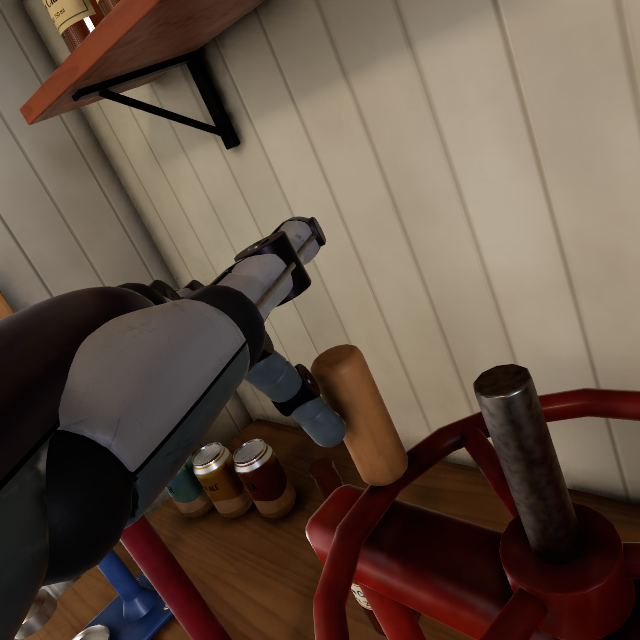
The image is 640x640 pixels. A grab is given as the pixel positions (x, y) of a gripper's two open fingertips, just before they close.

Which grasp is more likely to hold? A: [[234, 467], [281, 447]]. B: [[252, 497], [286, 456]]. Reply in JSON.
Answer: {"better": "A", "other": "misses"}

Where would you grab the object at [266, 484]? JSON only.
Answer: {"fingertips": [[233, 481], [280, 452]]}

